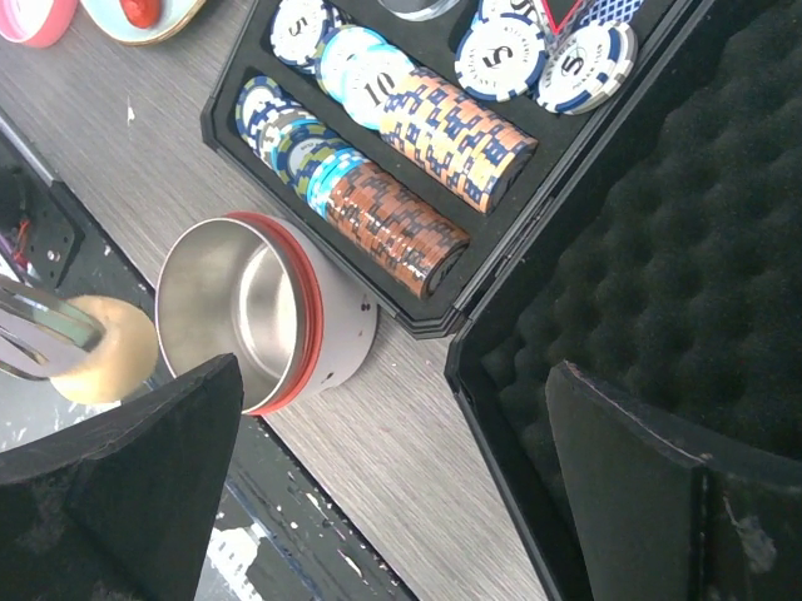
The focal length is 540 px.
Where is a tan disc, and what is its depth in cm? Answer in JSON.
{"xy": [115, 368], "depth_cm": 24.6}
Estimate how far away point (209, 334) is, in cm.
34.9
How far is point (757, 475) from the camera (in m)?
0.07
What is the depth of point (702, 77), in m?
0.21
